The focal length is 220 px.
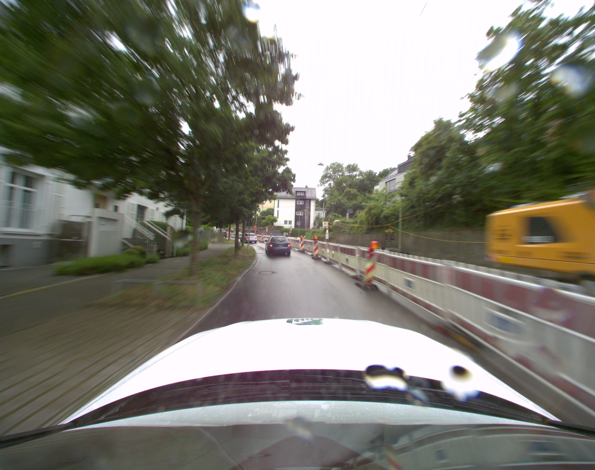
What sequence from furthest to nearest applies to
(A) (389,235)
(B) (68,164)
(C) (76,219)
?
(A) (389,235), (C) (76,219), (B) (68,164)

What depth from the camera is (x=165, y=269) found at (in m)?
8.65

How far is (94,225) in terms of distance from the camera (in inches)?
362

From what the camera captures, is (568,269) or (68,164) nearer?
(568,269)

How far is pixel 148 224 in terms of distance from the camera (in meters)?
12.3

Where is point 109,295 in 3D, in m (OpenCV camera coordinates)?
(-4.11, 1.31, 4.77)

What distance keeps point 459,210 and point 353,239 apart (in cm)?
1450

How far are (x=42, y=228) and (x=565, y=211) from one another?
15.1m

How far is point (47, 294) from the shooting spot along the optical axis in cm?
492

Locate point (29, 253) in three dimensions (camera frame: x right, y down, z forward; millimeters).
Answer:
(-10068, 742, 8246)

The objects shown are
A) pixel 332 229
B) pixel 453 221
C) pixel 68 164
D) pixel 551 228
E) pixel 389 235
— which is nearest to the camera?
pixel 551 228

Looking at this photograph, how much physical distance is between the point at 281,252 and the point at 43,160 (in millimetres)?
12090

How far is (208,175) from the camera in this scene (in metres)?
7.26

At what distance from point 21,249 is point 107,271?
12.1 feet

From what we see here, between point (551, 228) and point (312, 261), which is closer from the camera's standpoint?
point (551, 228)

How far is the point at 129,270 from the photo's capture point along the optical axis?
26.3 feet

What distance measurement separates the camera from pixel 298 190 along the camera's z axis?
189 ft

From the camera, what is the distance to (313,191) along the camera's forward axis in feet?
196

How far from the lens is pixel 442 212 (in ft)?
50.5

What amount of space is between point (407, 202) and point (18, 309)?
19425 millimetres

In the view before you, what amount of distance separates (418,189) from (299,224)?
128 ft

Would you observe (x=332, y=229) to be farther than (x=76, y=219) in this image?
Yes

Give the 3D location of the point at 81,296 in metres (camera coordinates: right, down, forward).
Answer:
(-4.85, 1.37, 4.89)
